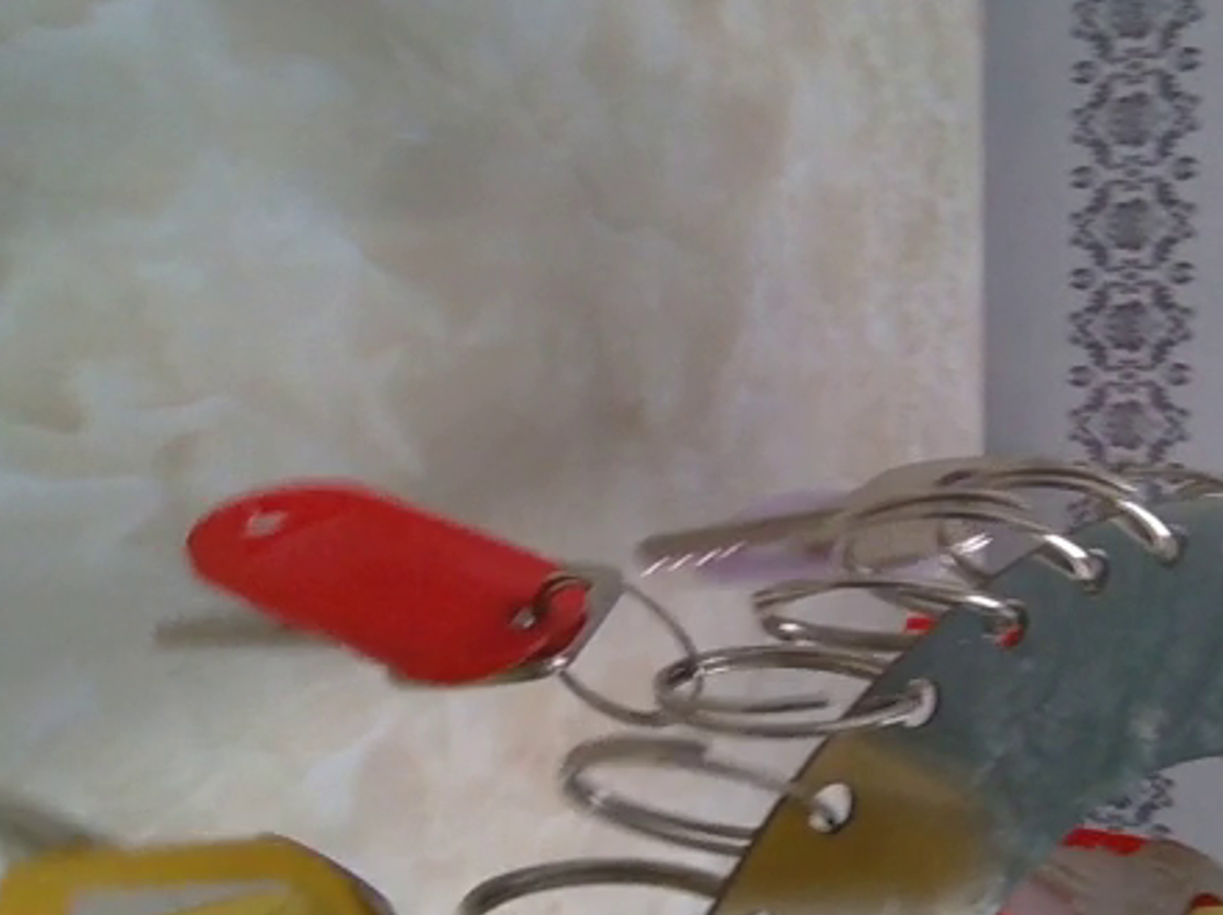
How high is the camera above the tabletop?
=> 15.2 cm
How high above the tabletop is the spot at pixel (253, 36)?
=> 0.0 cm
